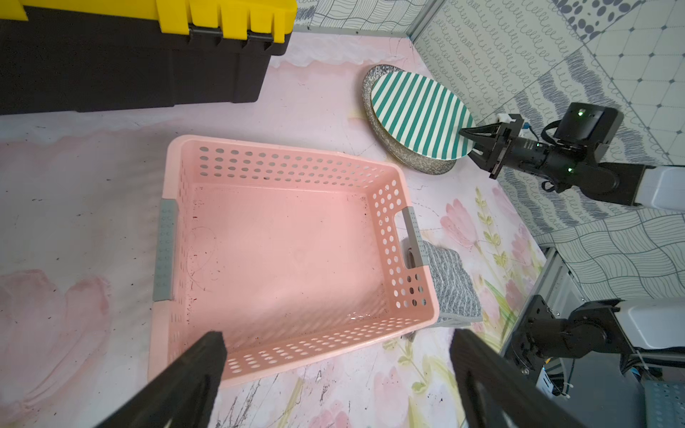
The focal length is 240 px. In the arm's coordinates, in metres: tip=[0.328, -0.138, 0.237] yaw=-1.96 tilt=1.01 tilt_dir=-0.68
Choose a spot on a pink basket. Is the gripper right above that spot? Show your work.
Pink basket: pixel (282, 269)
Spot straight below the gripper: (258, 342)
Gap right in the image ≈ 0.018 m
Gap up in the image ≈ 0.078 m
Image right, in the arm's axes = (cos(yaw), sin(yaw)) = (cos(-1.96), sin(-1.96)) = (-0.379, -0.925)
Image up, in the arm's axes = (-sin(yaw), cos(yaw)) = (0.925, -0.379)
Move = gap right × image right + gap up × image up = 0.018 × (-0.379, -0.925) + 0.078 × (0.925, -0.379) = (0.065, -0.046) m
Target = tip + move = (0.328, -0.138) + (0.065, -0.046) = (0.393, -0.184) m
Length of the move = √(0.065² + (-0.046)²) = 0.080 m
Lined up (within 0.02 m)? 0.080 ≥ 0.02, so no
